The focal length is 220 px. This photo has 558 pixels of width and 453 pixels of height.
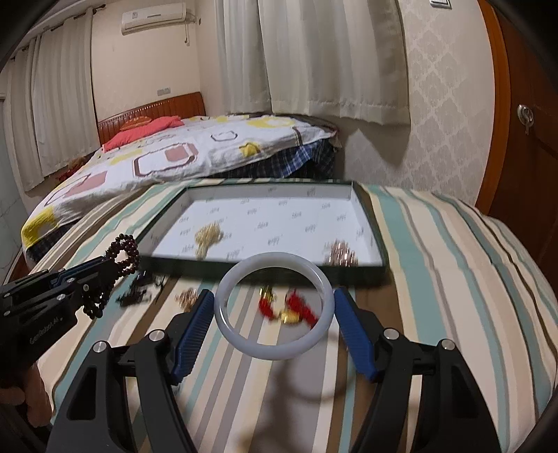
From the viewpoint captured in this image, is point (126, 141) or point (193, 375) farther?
point (126, 141)

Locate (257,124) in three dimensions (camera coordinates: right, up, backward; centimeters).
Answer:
(-7.6, 56.4, -94.8)

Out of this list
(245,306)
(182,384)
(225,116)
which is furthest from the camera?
(225,116)

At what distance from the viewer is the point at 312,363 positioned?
0.159 m

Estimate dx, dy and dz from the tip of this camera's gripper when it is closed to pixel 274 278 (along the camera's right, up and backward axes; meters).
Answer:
(0.001, -0.007, -0.101)

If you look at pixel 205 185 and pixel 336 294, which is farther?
pixel 205 185

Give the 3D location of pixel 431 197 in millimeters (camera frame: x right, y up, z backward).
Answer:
(388, 101, -407)

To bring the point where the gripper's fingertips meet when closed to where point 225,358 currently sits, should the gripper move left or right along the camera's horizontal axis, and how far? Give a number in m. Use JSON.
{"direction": "left", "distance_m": 0.044}

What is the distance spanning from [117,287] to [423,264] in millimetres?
422

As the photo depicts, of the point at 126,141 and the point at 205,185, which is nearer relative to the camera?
the point at 205,185

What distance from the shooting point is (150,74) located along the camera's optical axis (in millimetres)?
1694

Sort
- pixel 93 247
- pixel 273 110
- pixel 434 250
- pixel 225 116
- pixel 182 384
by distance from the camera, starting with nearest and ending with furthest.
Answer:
pixel 182 384, pixel 434 250, pixel 93 247, pixel 273 110, pixel 225 116

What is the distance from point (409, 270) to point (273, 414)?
0.223 m

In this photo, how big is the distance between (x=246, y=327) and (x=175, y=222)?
250mm

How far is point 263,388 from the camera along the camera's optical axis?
0.473 ft

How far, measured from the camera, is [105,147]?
5.084ft

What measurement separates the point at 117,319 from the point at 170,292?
3.22 inches

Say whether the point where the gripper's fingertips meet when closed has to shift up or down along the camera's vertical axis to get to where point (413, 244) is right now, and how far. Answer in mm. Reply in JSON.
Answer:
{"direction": "up", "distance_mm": 28}

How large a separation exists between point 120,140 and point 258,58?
5.044 feet

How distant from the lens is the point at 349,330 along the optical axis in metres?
0.091

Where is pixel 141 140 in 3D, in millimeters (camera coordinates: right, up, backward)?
(-1109, 834, -1412)

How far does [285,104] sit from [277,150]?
443mm

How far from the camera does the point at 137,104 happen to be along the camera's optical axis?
5.962 ft

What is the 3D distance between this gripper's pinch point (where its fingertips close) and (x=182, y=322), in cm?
6.1

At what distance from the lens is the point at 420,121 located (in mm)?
564

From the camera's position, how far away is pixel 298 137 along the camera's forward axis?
2.793 ft

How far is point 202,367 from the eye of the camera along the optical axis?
0.523ft
